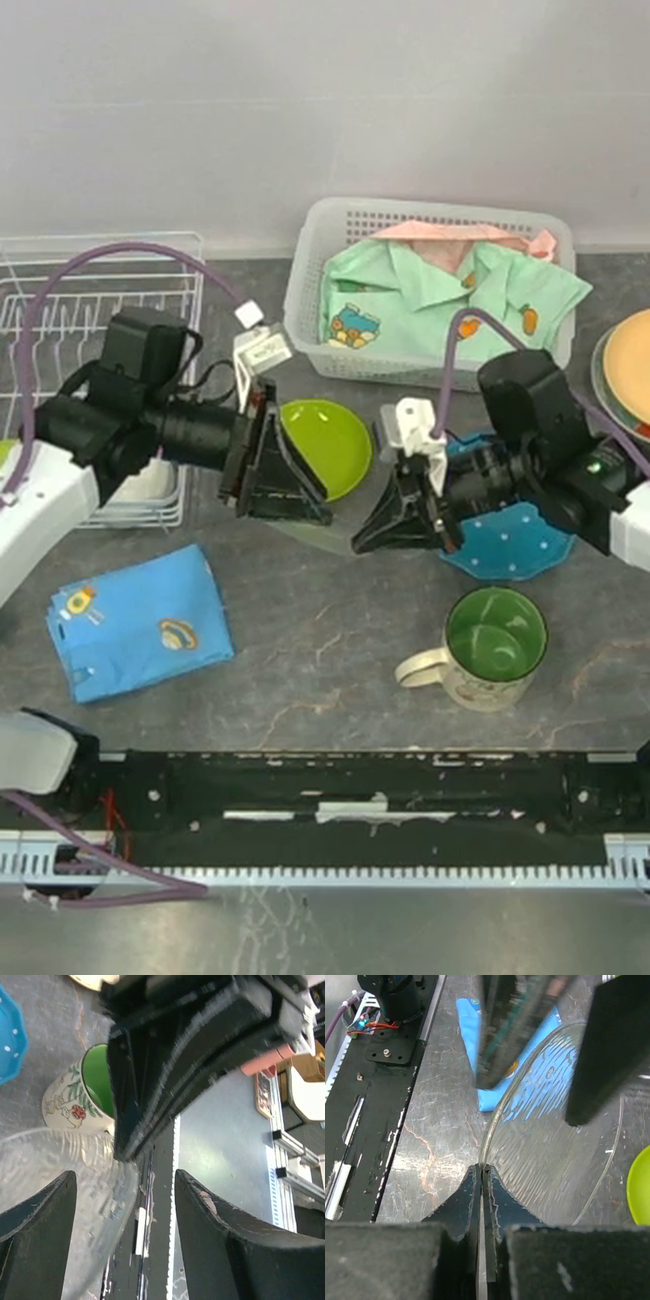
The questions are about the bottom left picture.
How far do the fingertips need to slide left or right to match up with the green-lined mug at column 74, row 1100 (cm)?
About 5.9 cm to the left, I think.
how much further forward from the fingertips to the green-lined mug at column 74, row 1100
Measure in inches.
Close to 6.6 in.
